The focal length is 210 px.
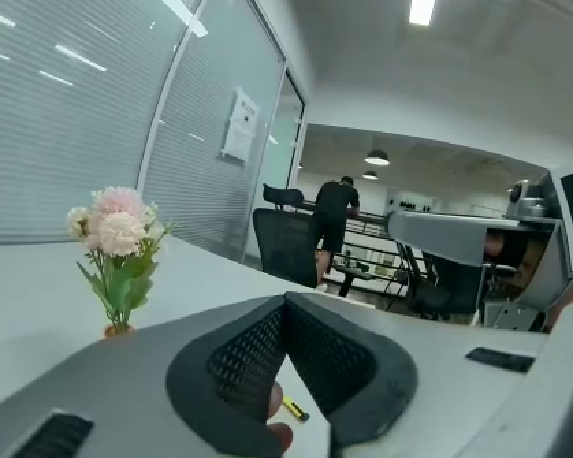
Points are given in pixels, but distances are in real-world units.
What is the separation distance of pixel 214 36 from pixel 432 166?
4.803m

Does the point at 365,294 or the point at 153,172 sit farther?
the point at 365,294

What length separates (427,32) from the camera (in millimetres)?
1655

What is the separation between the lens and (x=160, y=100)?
2.366 ft

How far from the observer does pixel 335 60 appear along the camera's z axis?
2.419 metres

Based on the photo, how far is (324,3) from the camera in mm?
1634

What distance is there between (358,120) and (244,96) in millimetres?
1805

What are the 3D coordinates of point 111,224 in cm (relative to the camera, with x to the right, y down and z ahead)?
(-17.0, 0.3, 16.9)

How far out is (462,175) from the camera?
367.9 cm

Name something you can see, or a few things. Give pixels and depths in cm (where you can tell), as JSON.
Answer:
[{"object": "flowers", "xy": [119, 249], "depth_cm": 17.6}, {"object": "yellow utility knife", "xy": [293, 409]}]

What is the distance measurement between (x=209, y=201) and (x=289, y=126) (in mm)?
1537

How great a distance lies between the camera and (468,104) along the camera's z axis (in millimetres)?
1910

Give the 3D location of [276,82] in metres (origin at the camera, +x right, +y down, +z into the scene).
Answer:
(-0.096, -1.350, 1.609)

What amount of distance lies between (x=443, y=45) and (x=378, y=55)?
3.541ft

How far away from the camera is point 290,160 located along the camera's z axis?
2.608 meters

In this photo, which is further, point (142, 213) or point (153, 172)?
point (153, 172)

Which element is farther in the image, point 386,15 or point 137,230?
point 386,15

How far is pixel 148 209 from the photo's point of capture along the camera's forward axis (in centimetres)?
22.8
